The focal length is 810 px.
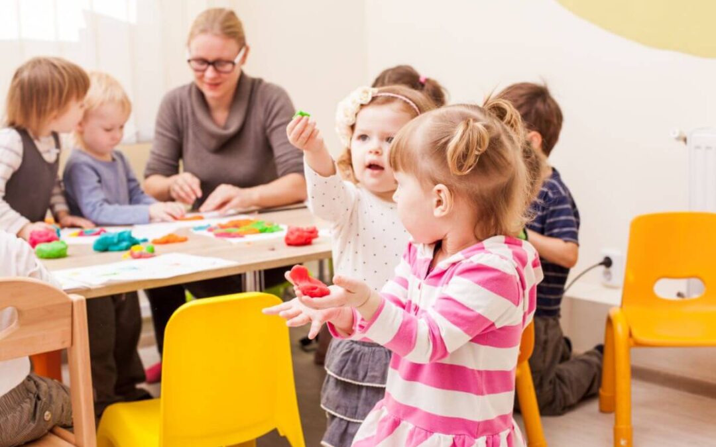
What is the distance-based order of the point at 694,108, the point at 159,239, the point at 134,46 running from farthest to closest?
the point at 134,46 > the point at 694,108 > the point at 159,239

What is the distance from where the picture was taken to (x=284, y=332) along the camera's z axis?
179 centimetres

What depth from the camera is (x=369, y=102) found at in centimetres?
188

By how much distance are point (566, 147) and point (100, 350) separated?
1959 mm

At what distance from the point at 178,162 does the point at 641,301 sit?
1.80 m

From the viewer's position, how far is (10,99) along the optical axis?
98.8 inches

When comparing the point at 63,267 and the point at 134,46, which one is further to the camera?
the point at 134,46

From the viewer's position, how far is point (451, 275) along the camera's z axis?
1285 millimetres

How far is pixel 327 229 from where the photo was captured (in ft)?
8.28

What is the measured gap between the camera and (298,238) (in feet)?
7.47

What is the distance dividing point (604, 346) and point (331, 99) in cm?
208

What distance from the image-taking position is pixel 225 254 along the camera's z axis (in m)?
2.20

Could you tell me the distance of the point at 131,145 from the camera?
12.0 feet

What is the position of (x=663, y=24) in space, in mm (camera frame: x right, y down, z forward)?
(1103, -719, 2926)

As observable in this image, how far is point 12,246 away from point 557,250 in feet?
5.14

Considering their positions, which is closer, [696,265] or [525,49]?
[696,265]

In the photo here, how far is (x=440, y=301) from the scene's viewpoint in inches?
48.5

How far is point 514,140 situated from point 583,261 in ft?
7.04

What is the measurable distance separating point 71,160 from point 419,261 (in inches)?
71.8

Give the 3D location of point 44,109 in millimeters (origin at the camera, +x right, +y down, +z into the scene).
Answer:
(-980, -356, 2527)

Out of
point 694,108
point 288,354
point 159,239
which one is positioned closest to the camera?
point 288,354

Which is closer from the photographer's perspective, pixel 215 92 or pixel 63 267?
pixel 63 267

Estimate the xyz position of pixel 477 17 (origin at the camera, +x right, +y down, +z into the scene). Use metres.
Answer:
(0.53, -0.92, 3.60)
